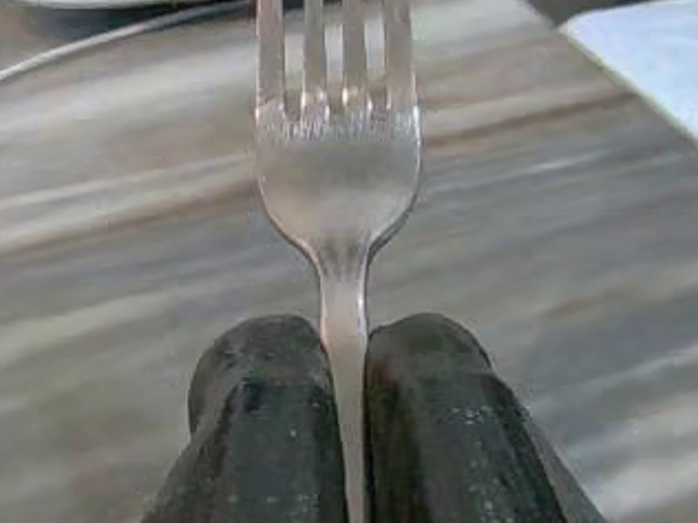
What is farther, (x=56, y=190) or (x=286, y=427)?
(x=56, y=190)

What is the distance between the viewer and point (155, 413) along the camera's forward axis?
7.43 inches

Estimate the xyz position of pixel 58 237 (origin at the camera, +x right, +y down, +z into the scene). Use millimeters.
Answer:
(-85, -7, 257)

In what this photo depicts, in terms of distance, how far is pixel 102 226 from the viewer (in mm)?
259

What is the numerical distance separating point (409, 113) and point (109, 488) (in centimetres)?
9.6

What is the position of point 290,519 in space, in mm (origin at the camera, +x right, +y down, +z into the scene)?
(-4, 18, 63)

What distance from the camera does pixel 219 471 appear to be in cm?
6.8

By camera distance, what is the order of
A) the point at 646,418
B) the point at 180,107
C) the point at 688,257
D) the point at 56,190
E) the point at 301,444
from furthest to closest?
the point at 180,107, the point at 56,190, the point at 688,257, the point at 646,418, the point at 301,444

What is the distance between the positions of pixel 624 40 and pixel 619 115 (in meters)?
0.078

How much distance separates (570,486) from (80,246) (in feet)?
0.664

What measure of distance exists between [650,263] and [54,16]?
12.93 inches

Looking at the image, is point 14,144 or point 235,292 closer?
point 235,292

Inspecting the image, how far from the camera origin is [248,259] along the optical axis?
238 mm

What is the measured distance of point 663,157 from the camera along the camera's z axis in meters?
0.265

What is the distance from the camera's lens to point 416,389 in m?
0.079

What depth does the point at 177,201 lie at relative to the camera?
26.8 centimetres

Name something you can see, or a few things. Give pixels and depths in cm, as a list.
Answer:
- fork (336,164): 12.5 cm

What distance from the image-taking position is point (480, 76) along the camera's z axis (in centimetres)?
32.6
